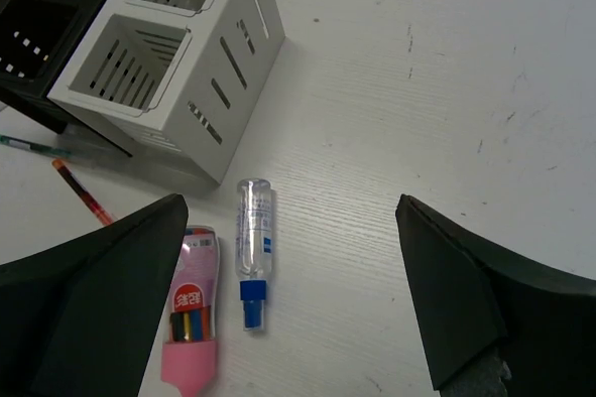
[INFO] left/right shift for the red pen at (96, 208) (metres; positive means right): -0.21
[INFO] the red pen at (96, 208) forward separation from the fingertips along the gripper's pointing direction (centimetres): 13
